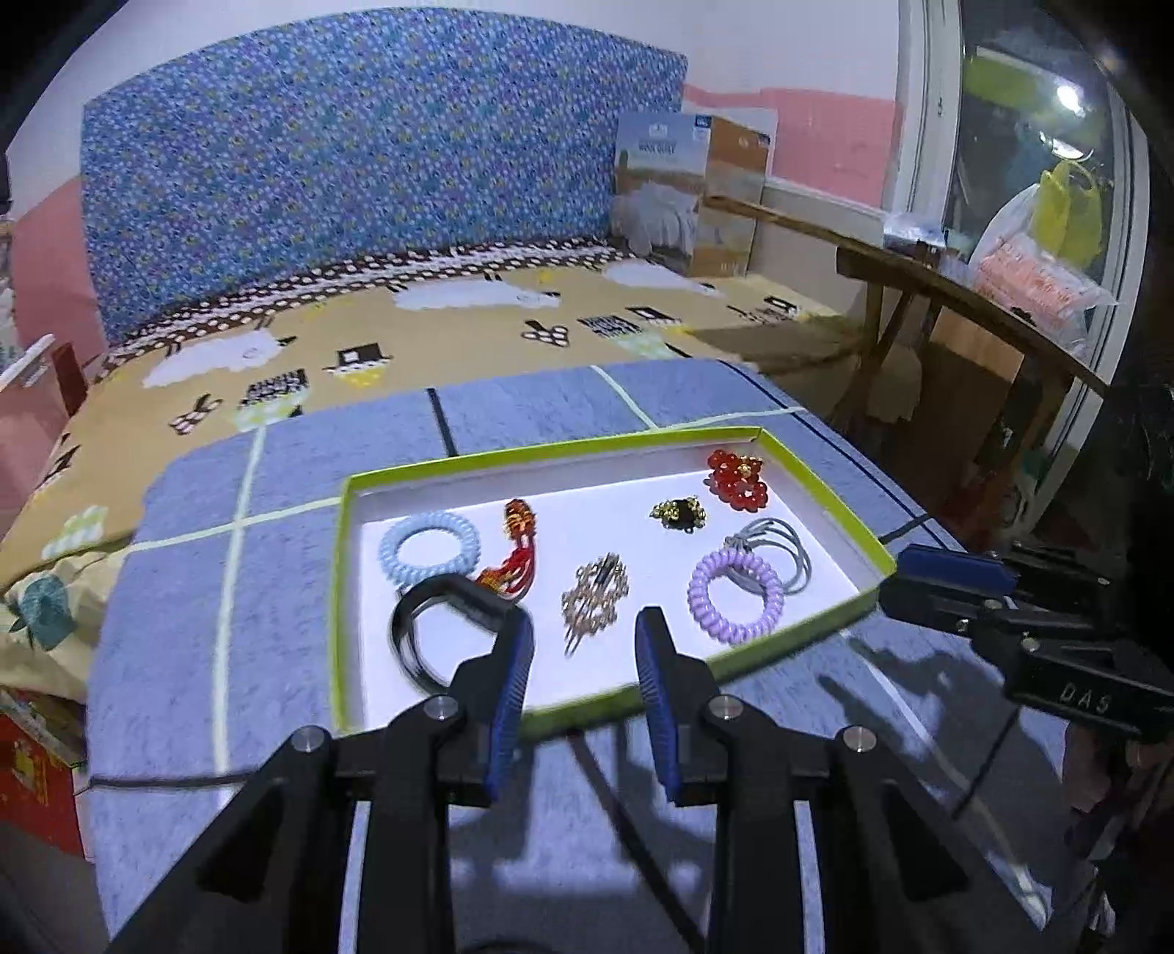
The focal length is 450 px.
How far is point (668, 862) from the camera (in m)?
0.125
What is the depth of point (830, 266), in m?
1.064
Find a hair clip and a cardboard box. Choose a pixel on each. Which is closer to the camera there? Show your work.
Hair clip: at (601, 584), depth ≈ 22.3 cm
Cardboard box: at (674, 160), depth ≈ 99.2 cm
Compare the depths: 22.3 < 99.2
Answer: hair clip
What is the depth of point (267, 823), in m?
0.045
